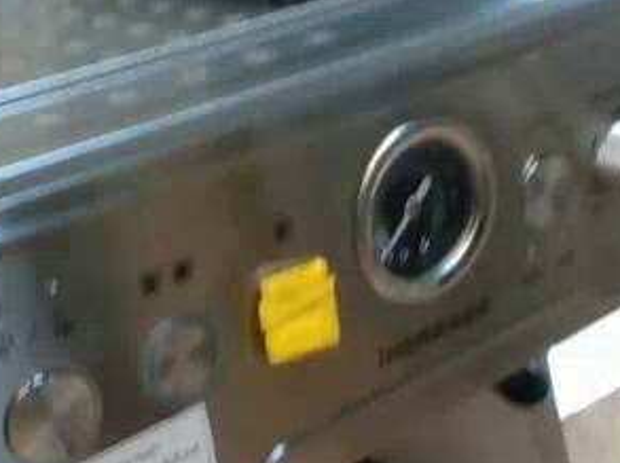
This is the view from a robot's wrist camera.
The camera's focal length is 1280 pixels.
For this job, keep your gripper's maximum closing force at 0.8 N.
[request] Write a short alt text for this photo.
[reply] A blurry, tilted close-up of a metal appliance's front panel with round buttons, a dial gauge and a piece of yellow tape.
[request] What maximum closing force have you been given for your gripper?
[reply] The maximum closing force is 0.8 N.
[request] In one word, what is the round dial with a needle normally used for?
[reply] Measuring
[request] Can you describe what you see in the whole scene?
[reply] You are looking at the brushed metal front of an appliance, tilted in the view and slightly blurred. It has a round black-faced gauge with a shiny rim, several round silver buttons, and a bright yellow patch that looks like tape. Pale, paper-like pieces show near the bottom and at the right edge.
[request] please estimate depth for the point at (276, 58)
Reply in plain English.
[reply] 29.5 cm or so.
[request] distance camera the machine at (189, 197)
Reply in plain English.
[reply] Roughly 27.2 cm.
